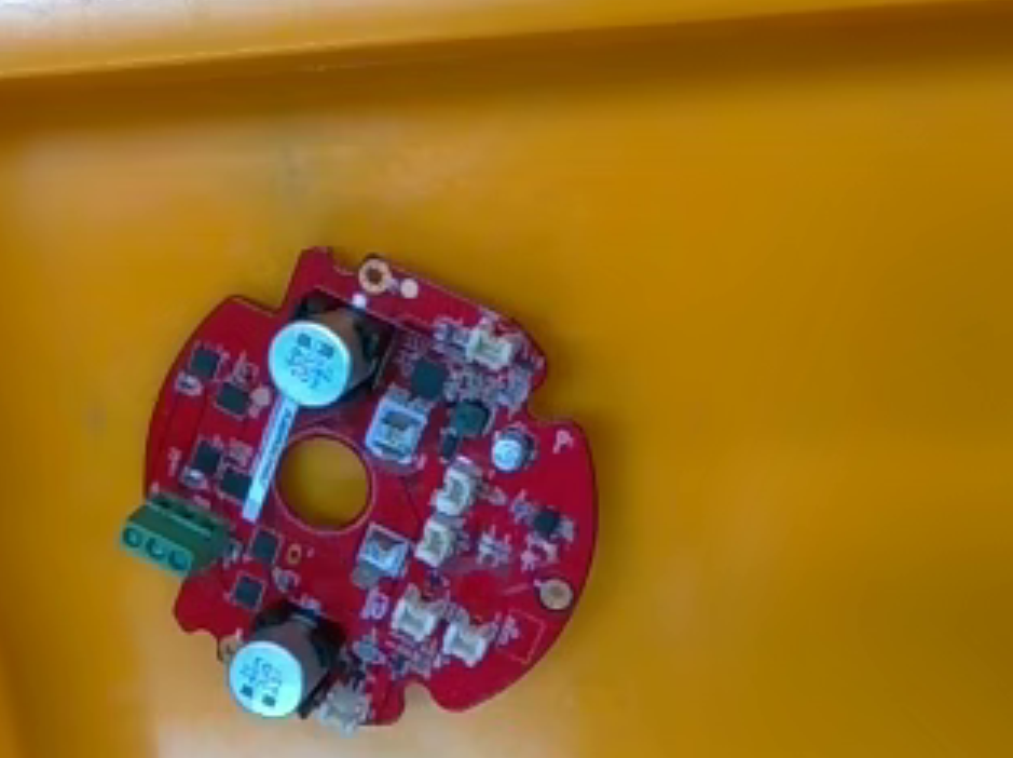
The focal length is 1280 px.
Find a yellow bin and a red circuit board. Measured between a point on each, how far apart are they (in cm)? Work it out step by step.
Yellow bin: pixel (972, 283), depth ≈ 24.0 cm
Red circuit board: pixel (519, 565), depth ≈ 24.3 cm
Gap in the image plane ≈ 10.1 cm
Depth gap = 24.3 - 24.0 = 0.3 cm
Total distance = sqrt(gap in the image plane^2 + depth gap^2) = sqrt(10.1^2 + 0.3^2) = 10.1 cm
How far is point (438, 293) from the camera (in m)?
0.235
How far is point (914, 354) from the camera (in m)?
0.245
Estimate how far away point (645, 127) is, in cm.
23.4
